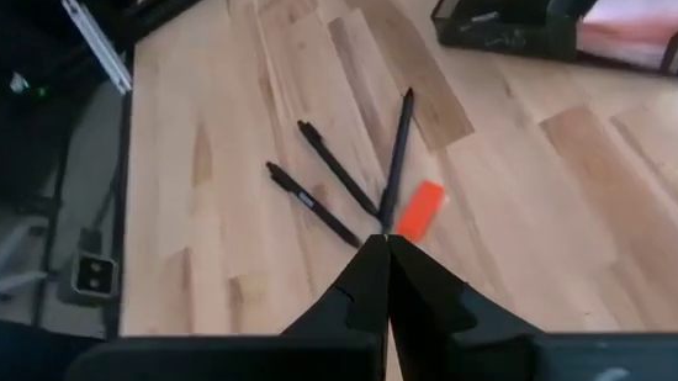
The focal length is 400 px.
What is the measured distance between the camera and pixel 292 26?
500 millimetres

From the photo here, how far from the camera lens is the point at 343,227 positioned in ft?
1.132

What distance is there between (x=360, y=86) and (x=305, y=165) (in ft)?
0.327

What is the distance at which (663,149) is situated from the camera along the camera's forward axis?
0.262 m

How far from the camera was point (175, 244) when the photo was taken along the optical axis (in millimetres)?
433

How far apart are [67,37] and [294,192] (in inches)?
24.29

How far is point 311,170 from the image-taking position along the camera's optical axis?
392mm

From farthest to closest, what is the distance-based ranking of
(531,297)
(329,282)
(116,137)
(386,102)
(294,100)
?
1. (116,137)
2. (294,100)
3. (386,102)
4. (329,282)
5. (531,297)

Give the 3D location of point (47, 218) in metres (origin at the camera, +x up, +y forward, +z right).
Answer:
(-0.145, 2.114, -1.508)

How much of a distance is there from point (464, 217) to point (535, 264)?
60 millimetres

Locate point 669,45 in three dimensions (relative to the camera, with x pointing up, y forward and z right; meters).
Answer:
(0.098, 0.256, 0.224)

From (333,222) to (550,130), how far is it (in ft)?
0.627

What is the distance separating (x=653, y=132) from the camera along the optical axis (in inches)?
10.60

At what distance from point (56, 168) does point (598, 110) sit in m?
2.701

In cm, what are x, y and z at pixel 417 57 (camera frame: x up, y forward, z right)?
(13.3, 39.1, 7.8)

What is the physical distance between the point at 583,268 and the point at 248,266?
0.900 feet

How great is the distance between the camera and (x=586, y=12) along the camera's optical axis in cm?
30.9

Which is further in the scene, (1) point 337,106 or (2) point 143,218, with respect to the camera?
(2) point 143,218

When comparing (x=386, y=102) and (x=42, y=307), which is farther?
(x=42, y=307)

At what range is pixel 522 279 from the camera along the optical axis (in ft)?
0.888

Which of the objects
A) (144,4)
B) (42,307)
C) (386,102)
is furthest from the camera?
(42,307)

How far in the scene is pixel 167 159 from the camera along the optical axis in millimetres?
502

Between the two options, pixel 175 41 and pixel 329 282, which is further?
pixel 175 41
